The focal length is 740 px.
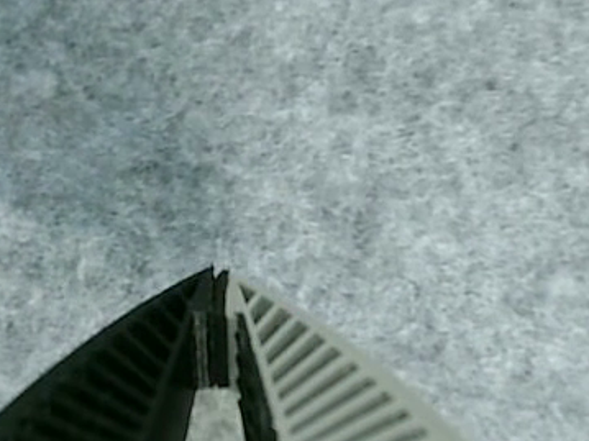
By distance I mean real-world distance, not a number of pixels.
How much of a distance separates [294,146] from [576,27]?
0.05 meters

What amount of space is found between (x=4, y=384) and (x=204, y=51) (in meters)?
0.07

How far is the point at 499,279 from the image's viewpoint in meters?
0.14

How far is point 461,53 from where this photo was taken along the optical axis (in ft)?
0.42

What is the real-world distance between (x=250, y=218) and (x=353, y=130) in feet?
0.08

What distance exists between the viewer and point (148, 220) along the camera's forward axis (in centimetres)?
13.1

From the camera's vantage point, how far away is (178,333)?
0.365 ft

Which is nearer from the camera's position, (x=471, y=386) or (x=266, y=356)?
(x=266, y=356)

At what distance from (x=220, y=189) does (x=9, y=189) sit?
0.04 metres

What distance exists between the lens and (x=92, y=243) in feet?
0.43

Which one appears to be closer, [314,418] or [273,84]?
[314,418]

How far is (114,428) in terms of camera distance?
0.09 m

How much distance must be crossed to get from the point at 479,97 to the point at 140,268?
0.07 metres

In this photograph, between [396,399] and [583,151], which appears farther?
[583,151]

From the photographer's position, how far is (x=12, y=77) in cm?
12.2

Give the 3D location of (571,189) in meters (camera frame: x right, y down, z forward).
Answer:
(0.049, -0.006, 0.135)

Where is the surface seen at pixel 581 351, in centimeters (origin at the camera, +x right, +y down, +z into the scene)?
(5.3, 2.4, 14.4)

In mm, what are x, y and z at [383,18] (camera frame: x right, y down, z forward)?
(15, -34, 125)

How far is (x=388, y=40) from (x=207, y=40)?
30 millimetres

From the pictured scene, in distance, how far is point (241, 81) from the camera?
0.412 ft

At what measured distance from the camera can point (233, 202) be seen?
0.432 feet
